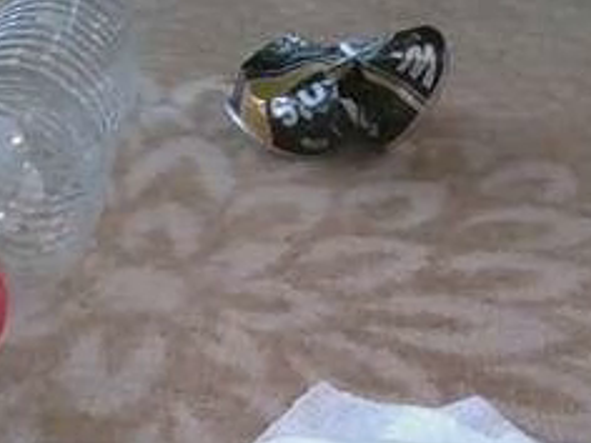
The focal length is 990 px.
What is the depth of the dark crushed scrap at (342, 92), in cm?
43.2
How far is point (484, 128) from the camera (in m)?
0.496
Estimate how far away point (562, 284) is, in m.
0.368
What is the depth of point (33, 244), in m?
0.286
